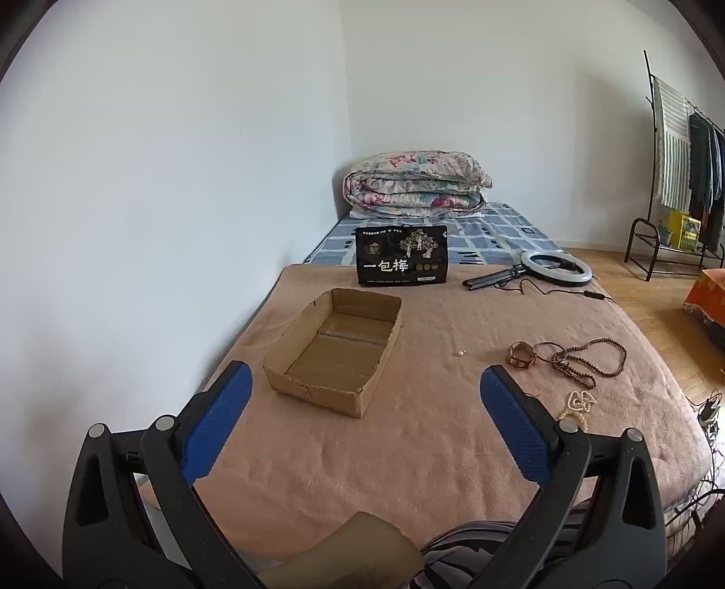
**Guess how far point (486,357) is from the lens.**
Around 456 millimeters

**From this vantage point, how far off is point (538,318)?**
Around 532 millimeters

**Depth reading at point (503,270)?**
Around 693 millimeters

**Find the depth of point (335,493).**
Around 271 millimeters

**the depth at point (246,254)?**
Around 617 millimeters

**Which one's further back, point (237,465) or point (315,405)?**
Point (315,405)

